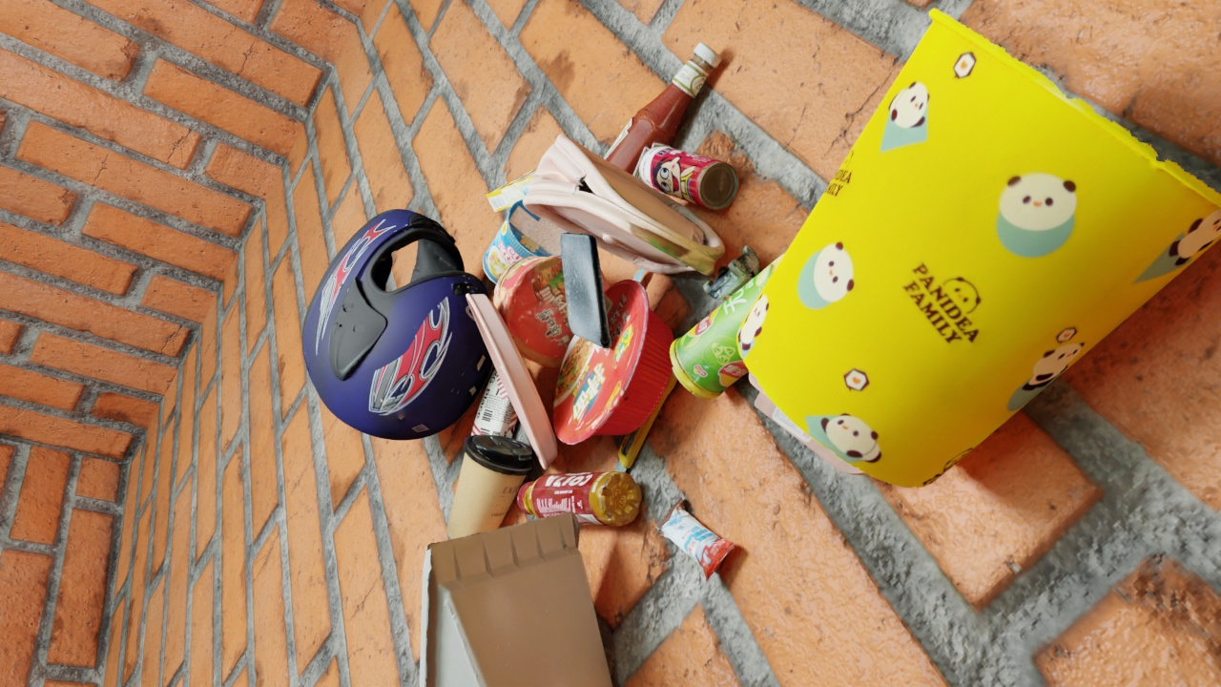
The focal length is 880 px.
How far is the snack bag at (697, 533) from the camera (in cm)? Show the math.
Edge pixels: (669, 512), (723, 561)
True span ≈ 7.0 cm
Span in pixels = √((723 − 669)² + (561 − 512)²) = 73 px
Depth = focal length × true span / span in pixels = 880 × 7.0 / 73 = 84.4 cm
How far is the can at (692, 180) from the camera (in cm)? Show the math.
Edge pixels: (639, 159), (737, 192)
True span ≈ 11.9 cm
Span in pixels = √((737 − 639)² + (192 − 159)²) = 103 px
Depth = focal length × true span / span in pixels = 880 × 11.9 / 103 = 101.7 cm
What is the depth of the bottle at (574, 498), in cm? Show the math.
Edge pixels: (519, 489), (641, 503)
True span ≈ 13.8 cm
Span in pixels = √((641 − 519)² + (503 − 489)²) = 123 px
Depth = focal length × true span / span in pixels = 880 × 13.8 / 123 = 98.7 cm
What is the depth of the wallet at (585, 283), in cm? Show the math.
Edge pixels: (576, 233), (590, 342)
True span ≈ 11.9 cm
Span in pixels = √((590 − 576)² + (342 − 233)²) = 110 px
Depth = focal length × true span / span in pixels = 880 × 11.9 / 110 = 95.2 cm
